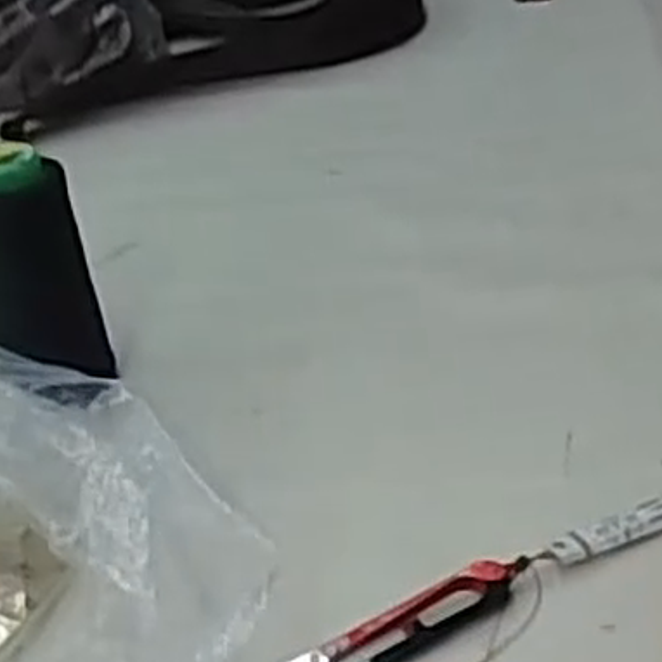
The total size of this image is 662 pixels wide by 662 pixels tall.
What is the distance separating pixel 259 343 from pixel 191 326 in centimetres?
3.8

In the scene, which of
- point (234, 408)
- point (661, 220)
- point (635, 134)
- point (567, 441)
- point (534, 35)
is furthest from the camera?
point (534, 35)

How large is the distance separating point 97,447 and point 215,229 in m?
0.311

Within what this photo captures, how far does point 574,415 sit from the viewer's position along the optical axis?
0.531m

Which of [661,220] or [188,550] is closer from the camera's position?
[188,550]

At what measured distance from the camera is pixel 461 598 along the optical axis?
0.437 meters

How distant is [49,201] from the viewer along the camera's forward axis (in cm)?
54.3

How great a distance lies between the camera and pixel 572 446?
1.686 ft

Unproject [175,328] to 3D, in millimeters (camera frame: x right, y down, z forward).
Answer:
(-75, -1, 629)

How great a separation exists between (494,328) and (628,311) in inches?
2.40

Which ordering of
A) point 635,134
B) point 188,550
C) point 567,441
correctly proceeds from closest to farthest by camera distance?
point 188,550
point 567,441
point 635,134

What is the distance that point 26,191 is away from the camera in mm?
533

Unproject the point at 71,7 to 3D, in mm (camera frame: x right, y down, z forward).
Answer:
(-171, -211, 875)

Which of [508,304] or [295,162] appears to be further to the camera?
[295,162]

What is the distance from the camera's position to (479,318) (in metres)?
0.619

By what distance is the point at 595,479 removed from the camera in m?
0.503

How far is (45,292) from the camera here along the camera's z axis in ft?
1.846

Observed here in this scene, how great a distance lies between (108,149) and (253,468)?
359 mm

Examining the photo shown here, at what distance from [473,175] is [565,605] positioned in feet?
1.170

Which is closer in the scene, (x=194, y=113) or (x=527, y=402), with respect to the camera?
(x=527, y=402)

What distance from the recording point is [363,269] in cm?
66.0

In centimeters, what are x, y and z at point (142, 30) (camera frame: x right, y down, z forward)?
(-12.6, -19.9, 89.0)

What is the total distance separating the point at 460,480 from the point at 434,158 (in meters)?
0.298
